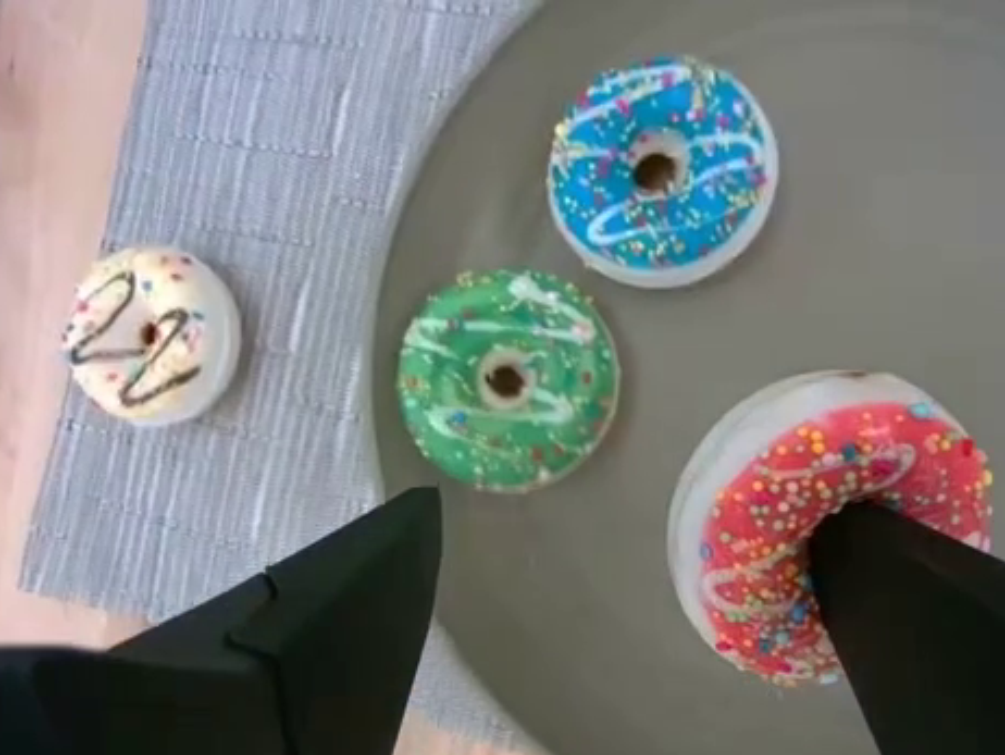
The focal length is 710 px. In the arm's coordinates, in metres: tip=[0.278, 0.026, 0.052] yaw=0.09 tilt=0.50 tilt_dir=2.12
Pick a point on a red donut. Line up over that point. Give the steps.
Red donut: at (760, 505)
Where the gripper would land: (664, 504)
Error right in the picture ≈ 0.019 m
Error up in the picture ≈ 0.003 m
Picture right, in the arm's axes = (cos(yaw), sin(yaw)) = (cos(0.09), sin(0.09)) = (0.996, 0.090)
Picture up, in the arm's axes = (-sin(yaw), cos(yaw)) = (-0.090, 0.996)
Move = error right × picture right + error up × picture up = 0.019 × (0.996, 0.090) + 0.003 × (-0.090, 0.996) = (0.019, 0.005) m
Goal = tip + move = (0.278, 0.026) + (0.019, 0.005) = (0.297, 0.031) m
Length of the move = √(0.019² + 0.005²) = 0.01965 m
Lined up already (within 0.02 m)? 0.01965 < 0.02, so yes
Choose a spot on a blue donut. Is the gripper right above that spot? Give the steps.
Blue donut: at (662, 142)
Where the gripper would land: (664, 504)
Error right in the picture ≈ 0.003 m
Error up in the picture ≈ 0.077 m
Picture right, in the arm's axes = (cos(yaw), sin(yaw)) = (cos(0.09), sin(0.09)) = (0.996, 0.090)
Picture up, in the arm's axes = (-sin(yaw), cos(yaw)) = (-0.090, 0.996)
Move = error right × picture right + error up × picture up = 0.003 × (0.996, 0.090) + 0.077 × (-0.090, 0.996) = (-0.004, 0.077) m
Goal = tip + move = (0.278, 0.026) + (-0.004, 0.077) = (0.274, 0.103) m
Length of the move = √((-0.004)² + 0.077²) = 0.077 m
Lined up (within 0.02 m)? 0.077 ≥ 0.02, so no
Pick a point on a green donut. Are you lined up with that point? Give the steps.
Green donut: at (507, 379)
Where the gripper would land: (664, 504)
Error right in the picture ≈ -0.033 m
Error up in the picture ≈ 0.028 m
Picture right, in the arm's axes = (cos(yaw), sin(yaw)) = (cos(0.09), sin(0.09)) = (0.996, 0.090)
Picture up, in the arm's axes = (-sin(yaw), cos(yaw)) = (-0.090, 0.996)
Move = error right × picture right + error up × picture up = -0.033 × (0.996, 0.090) + 0.028 × (-0.090, 0.996) = (-0.035, 0.025) m
Goal = tip + move = (0.278, 0.026) + (-0.035, 0.025) = (0.243, 0.051) m
Length of the move = √((-0.035)² + 0.025²) = 0.043 m
Lined up (within 0.02 m)? 0.043 ≥ 0.02, so no
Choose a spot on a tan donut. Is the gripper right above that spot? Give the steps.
Tan donut: at (151, 338)
Where the gripper would land: (664, 504)
Error right in the picture ≈ -0.131 m
Error up in the picture ≈ 0.042 m
Picture right, in the arm's axes = (cos(yaw), sin(yaw)) = (cos(0.09), sin(0.09)) = (0.996, 0.090)
Picture up, in the arm's axes = (-sin(yaw), cos(yaw)) = (-0.090, 0.996)
Move = error right × picture right + error up × picture up = -0.131 × (0.996, 0.090) + 0.042 × (-0.090, 0.996) = (-0.134, 0.030) m
Goal = tip + move = (0.278, 0.026) + (-0.134, 0.030) = (0.144, 0.056) m
Length of the move = √((-0.134)² + 0.030²) = 0.137 m
Lined up (within 0.02 m)? 0.137 ≥ 0.02, so no
